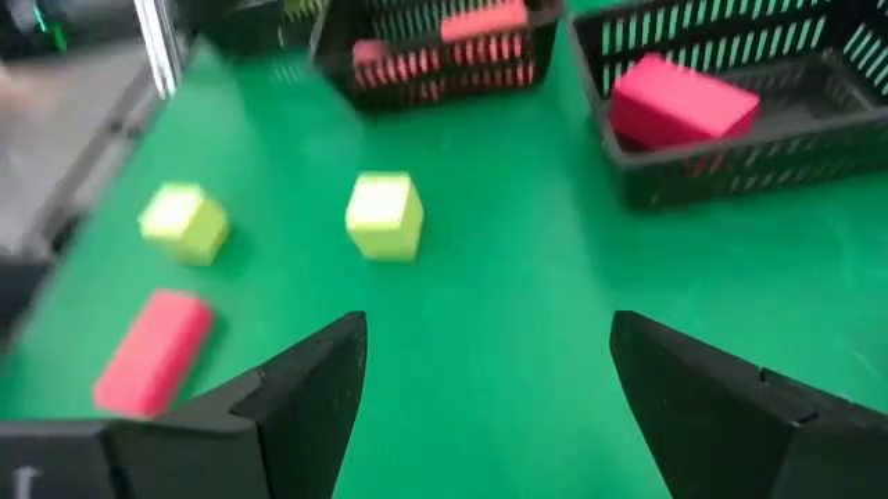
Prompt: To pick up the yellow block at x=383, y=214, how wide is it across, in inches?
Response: Roughly 1.5 inches.

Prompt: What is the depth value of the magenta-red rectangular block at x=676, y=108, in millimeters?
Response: Roughly 205 millimeters.

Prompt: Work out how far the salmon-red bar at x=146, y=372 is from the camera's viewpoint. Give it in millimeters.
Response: Roughly 208 millimeters.

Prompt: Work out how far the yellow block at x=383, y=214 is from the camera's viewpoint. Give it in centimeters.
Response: Roughly 21.3 centimeters.

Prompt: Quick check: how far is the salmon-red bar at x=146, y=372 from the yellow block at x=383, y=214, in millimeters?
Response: Roughly 133 millimeters.

